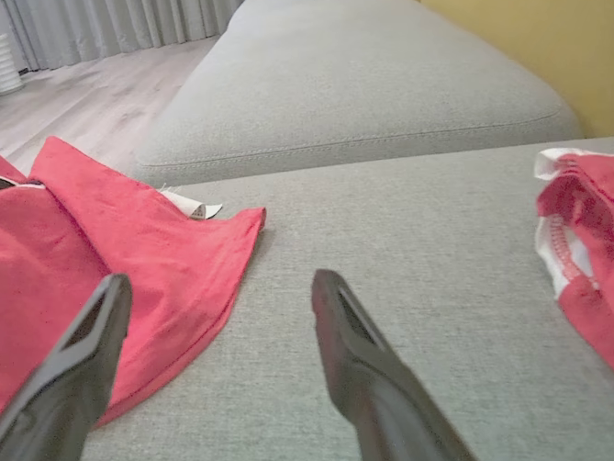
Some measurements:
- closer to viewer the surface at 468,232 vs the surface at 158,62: surface at 468,232
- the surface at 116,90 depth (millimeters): 2386
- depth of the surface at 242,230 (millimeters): 284
